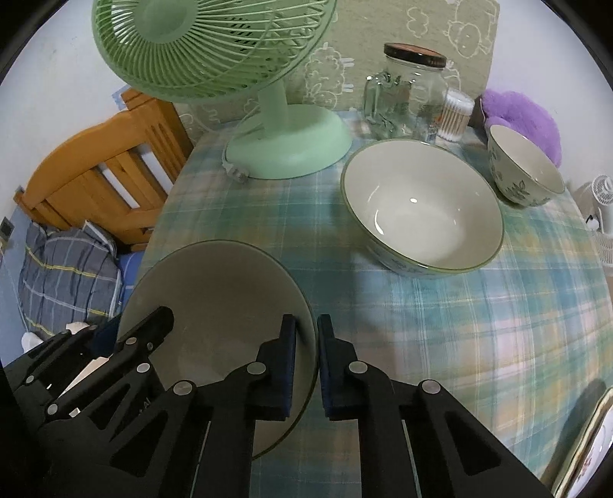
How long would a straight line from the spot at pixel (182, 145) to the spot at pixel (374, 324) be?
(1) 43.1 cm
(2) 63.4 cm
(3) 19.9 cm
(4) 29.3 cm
1
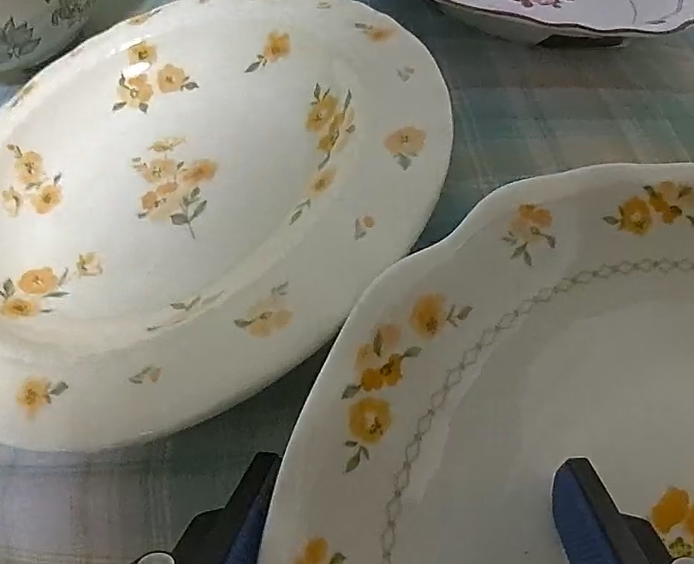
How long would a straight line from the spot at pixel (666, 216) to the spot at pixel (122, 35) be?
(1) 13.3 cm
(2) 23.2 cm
2
